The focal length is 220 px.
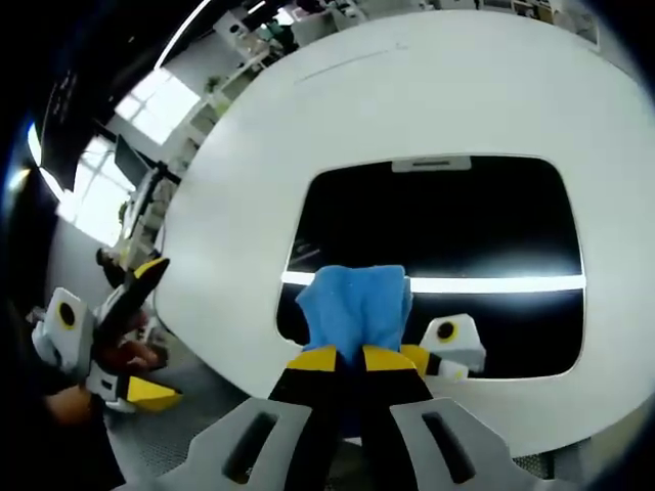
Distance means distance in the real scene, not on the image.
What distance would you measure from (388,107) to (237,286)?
0.267 m

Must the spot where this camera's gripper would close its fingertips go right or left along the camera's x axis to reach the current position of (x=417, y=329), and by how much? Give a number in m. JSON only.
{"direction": "right", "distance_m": 0.036}

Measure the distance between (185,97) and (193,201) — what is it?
5141mm

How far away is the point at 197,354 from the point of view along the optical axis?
213mm

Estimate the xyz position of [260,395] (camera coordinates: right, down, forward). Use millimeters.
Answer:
(-71, 132, 153)

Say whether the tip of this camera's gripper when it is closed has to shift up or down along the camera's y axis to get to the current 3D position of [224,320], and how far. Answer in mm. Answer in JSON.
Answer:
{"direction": "down", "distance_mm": 24}

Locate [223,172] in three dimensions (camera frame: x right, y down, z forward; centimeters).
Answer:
(-22.6, -15.2, 36.1)

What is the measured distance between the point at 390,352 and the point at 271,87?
2.333 feet

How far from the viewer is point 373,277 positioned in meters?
0.117

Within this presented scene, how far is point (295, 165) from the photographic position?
0.243 meters

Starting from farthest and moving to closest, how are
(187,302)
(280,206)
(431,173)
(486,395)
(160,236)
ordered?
1. (160,236)
2. (187,302)
3. (280,206)
4. (431,173)
5. (486,395)

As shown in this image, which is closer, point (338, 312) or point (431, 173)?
point (338, 312)

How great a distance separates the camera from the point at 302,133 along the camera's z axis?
26.8 cm

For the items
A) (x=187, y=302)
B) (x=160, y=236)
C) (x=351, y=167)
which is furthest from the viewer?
(x=160, y=236)

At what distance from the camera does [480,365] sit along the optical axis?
0.296 feet

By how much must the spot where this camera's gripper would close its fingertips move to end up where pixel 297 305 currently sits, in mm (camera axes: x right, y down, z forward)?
(-44, -11, 36)

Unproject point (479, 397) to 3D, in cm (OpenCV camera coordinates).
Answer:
(8.4, 8.9, 8.5)

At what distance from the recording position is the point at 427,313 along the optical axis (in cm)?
11.8

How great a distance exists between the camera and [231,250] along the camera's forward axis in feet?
0.799

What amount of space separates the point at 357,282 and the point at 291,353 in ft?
0.293

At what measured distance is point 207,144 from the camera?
0.579 meters

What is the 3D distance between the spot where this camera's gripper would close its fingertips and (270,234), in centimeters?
14.0

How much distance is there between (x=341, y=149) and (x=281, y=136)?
140 mm

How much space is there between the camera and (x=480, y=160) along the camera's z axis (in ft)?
0.435

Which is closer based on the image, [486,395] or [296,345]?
[486,395]

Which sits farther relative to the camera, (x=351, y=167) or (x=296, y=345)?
(x=351, y=167)

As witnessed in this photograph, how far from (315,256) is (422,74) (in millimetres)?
290
